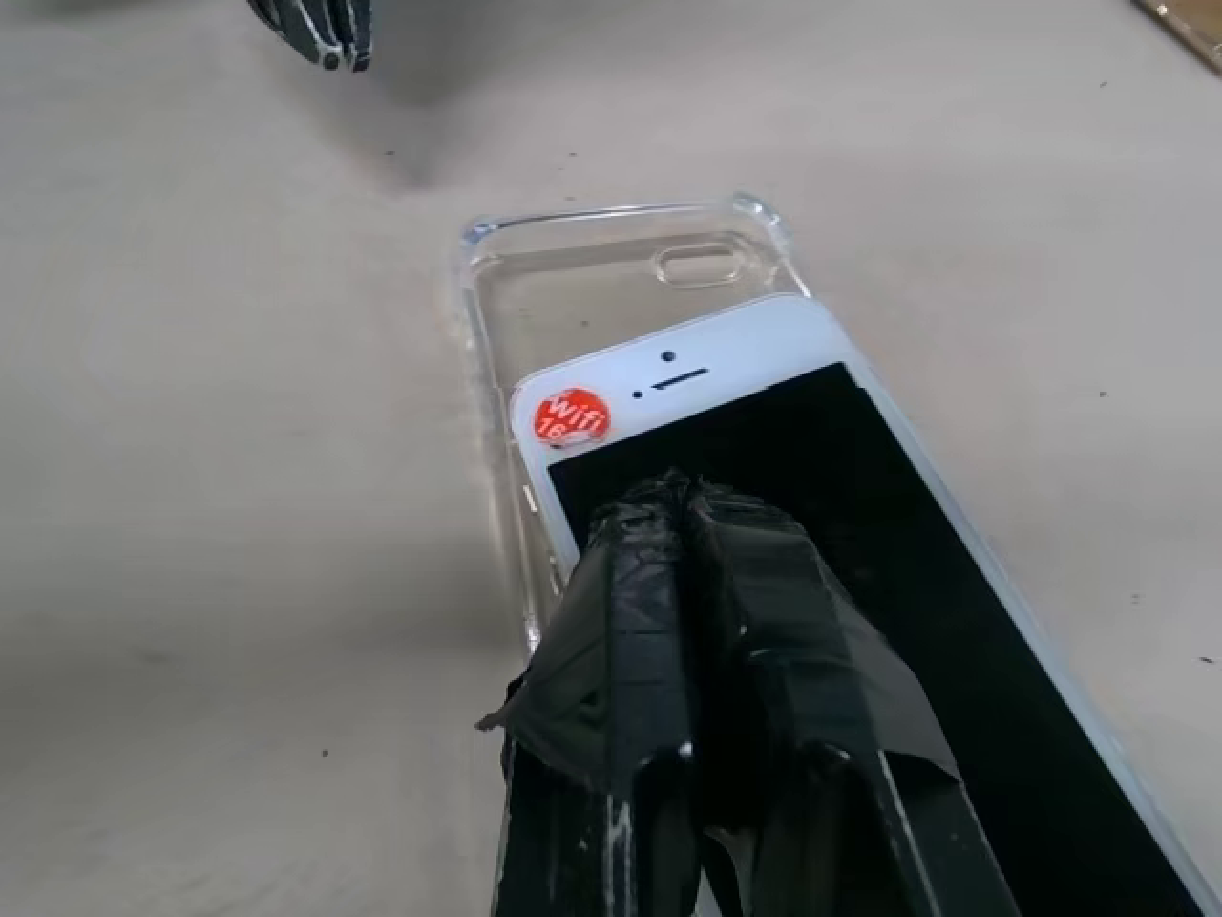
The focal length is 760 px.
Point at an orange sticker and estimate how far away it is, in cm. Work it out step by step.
Position in the image: (575, 415)
Opposite edges: (535, 416), (608, 416)
Size in the image = 608 - 535 = 73 px
Physical size ≈ 1.1 cm
Distance = focal length × physical size / size in the image = 760 × 1.1 / 73 = 11.5 cm
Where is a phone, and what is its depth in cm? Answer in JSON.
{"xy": [753, 396], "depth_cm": 12.0}
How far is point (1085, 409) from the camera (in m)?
0.117
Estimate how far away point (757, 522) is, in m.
0.082
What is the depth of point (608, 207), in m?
0.128
